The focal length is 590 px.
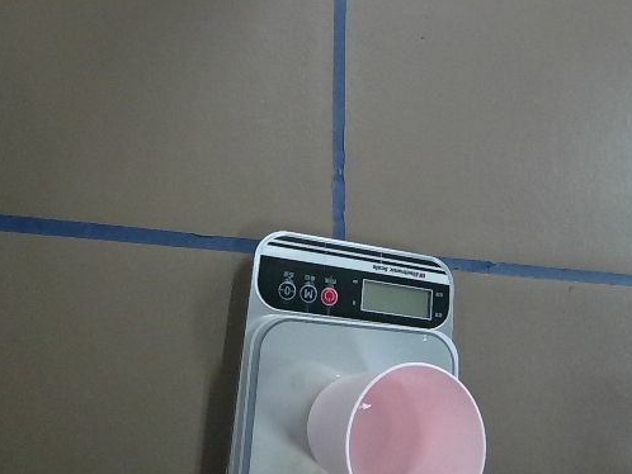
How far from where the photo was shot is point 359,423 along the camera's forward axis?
0.366m

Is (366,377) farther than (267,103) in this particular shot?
No

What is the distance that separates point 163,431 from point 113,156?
6.81 inches

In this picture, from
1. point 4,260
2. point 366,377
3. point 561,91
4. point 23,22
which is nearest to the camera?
point 366,377

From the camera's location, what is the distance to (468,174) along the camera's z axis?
18.59 inches

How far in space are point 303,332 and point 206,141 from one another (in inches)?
5.69

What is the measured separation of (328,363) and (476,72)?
28.0 centimetres

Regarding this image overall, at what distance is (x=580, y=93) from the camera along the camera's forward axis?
1.743ft

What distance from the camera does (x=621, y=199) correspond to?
0.526 meters

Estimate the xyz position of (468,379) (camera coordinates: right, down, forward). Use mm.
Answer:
(113, 106, 441)

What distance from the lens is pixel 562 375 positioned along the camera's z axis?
471 mm

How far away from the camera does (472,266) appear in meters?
0.458

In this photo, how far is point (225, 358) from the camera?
38.0 centimetres

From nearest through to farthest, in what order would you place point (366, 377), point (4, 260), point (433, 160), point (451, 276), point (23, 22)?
1. point (366, 377)
2. point (4, 260)
3. point (23, 22)
4. point (451, 276)
5. point (433, 160)

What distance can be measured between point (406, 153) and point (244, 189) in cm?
13.4

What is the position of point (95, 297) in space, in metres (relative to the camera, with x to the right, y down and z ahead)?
(-0.132, 0.036, 0.358)

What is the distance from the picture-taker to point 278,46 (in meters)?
0.431

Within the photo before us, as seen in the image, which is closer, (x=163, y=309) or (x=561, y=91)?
(x=163, y=309)

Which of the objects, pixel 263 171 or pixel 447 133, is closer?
pixel 263 171

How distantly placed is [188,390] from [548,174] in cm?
34.2

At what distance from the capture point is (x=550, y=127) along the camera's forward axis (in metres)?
0.511

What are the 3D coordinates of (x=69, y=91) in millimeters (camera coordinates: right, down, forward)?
(-156, -92, 373)

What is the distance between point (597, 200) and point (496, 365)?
182 millimetres
